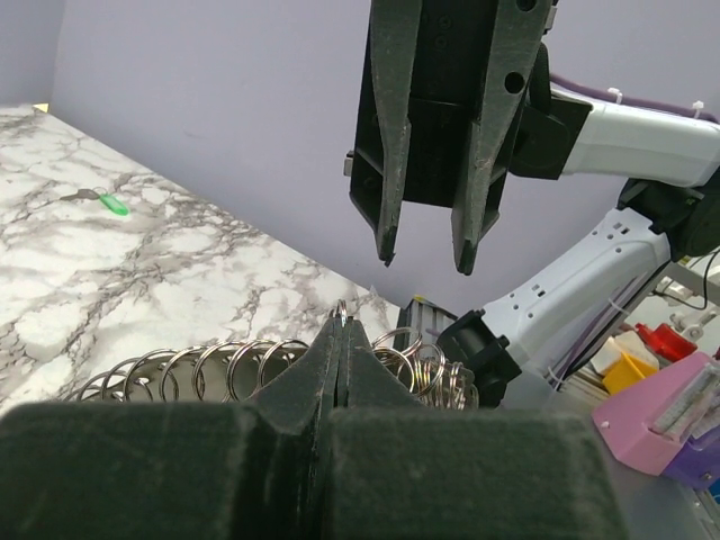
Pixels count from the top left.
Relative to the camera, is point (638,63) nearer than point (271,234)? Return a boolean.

true

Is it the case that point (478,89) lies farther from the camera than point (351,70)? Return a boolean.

false

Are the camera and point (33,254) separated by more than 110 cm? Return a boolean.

false

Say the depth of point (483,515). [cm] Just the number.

2.9

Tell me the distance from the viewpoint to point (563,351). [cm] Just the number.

79.7

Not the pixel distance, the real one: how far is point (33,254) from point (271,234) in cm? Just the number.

39.4

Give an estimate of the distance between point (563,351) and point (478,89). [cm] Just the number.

71.2

